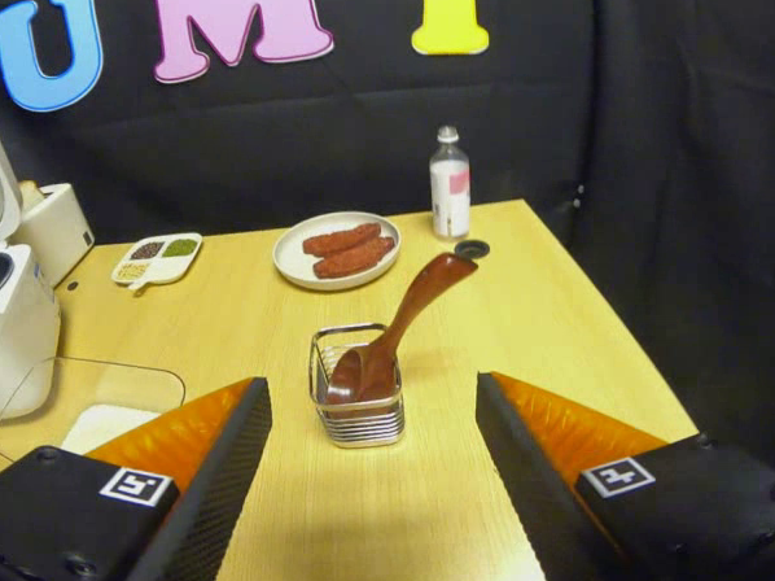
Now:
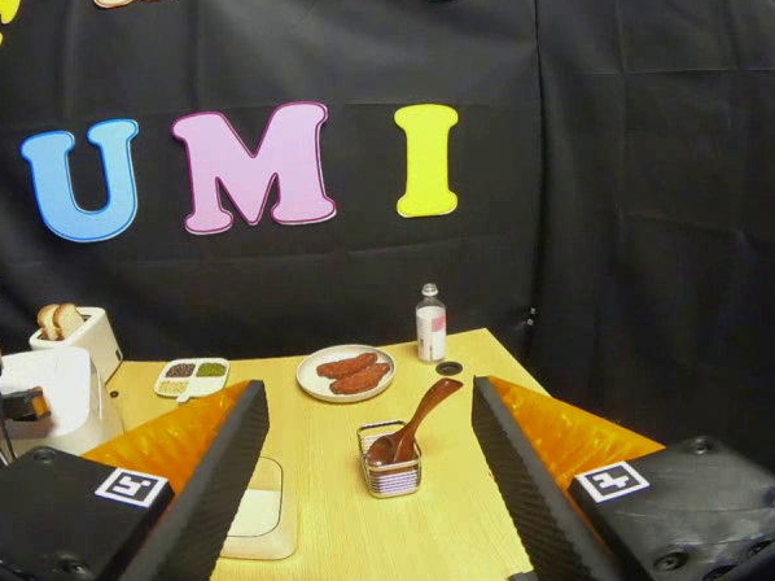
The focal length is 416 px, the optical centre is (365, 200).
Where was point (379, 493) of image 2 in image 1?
[344, 441]
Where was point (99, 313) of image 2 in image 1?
[63, 189]
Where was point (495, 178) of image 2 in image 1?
[536, 19]
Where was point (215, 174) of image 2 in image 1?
[187, 13]
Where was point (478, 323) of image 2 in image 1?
[514, 193]
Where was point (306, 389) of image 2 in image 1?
[283, 272]
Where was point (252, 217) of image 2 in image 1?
[231, 56]
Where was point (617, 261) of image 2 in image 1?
[687, 133]
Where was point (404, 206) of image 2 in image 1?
[421, 41]
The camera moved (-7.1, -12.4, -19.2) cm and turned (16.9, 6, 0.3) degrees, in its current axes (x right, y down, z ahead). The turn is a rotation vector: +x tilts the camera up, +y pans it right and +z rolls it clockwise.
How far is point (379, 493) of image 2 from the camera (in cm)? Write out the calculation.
Match in image 1: (344, 441)
Lens distortion: too large to triangulate
Depth ≈ 42.5 cm
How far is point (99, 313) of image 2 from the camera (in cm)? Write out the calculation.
Match in image 1: (63, 189)
Lens distortion: too large to triangulate
Depth ≈ 79.2 cm
